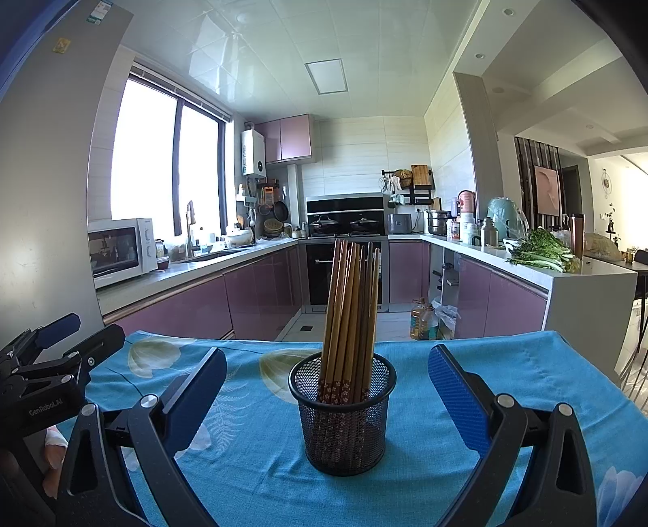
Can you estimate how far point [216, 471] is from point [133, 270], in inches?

37.2 inches

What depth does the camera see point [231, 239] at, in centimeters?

212.8 centimeters

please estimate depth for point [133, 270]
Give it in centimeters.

79.3 centimeters

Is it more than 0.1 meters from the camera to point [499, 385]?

Yes

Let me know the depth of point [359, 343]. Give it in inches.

8.8 inches

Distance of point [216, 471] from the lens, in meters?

0.175 meters

